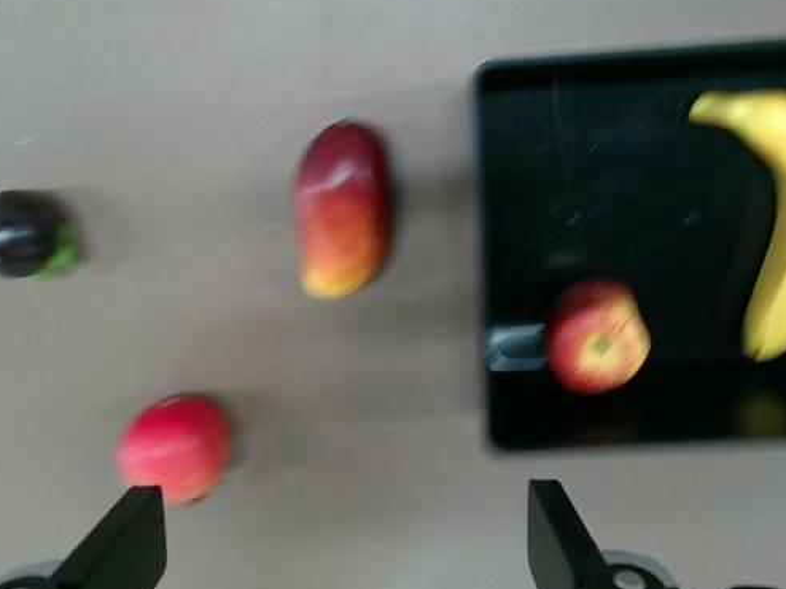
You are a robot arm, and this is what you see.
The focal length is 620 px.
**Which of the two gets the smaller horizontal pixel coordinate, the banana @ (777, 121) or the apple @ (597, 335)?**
The apple.

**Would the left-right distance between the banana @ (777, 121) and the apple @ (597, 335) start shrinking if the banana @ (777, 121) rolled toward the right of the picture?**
No.

